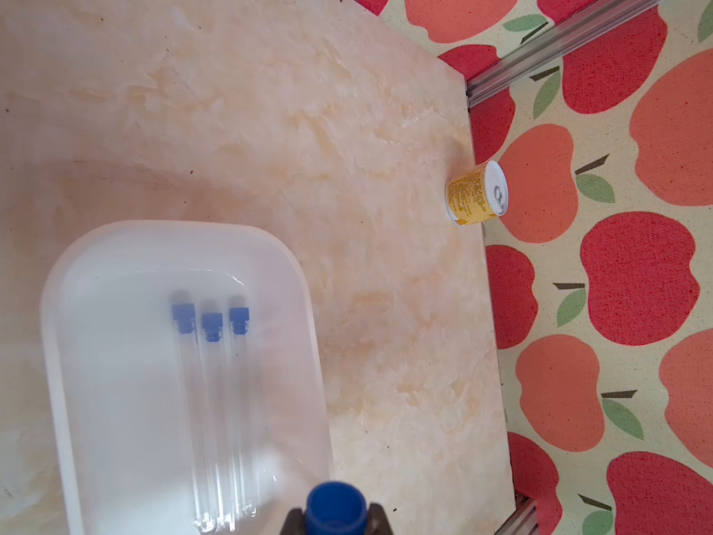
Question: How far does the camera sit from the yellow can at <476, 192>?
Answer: about 0.52 metres

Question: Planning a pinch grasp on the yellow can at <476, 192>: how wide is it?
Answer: about 0.09 metres

